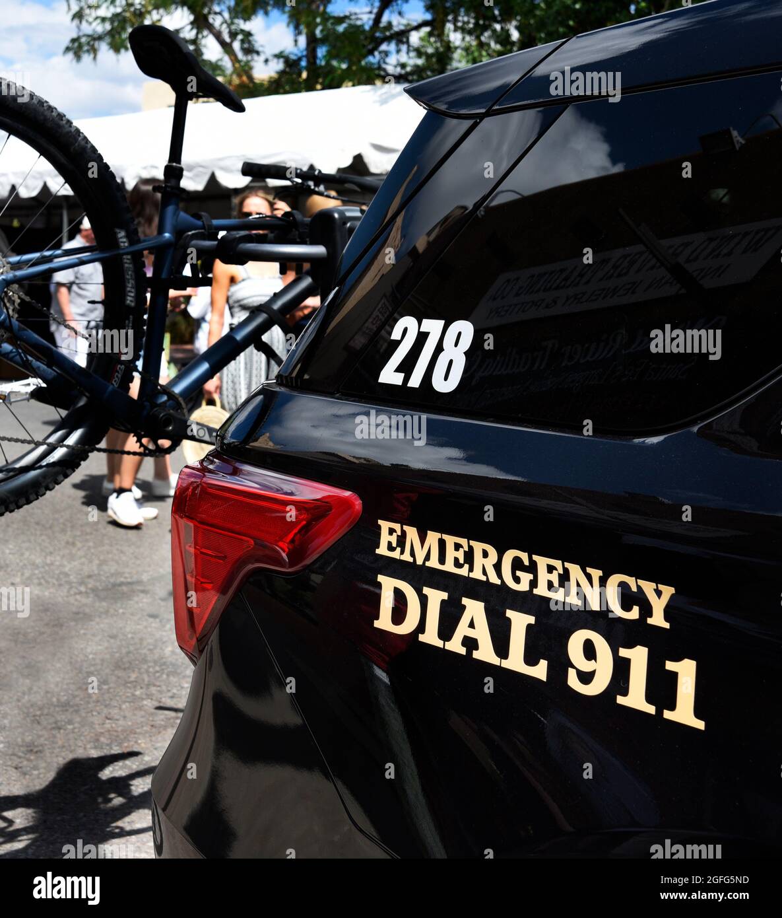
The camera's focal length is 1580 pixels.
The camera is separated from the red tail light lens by 245 centimeters.
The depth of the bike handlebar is 395 centimeters.
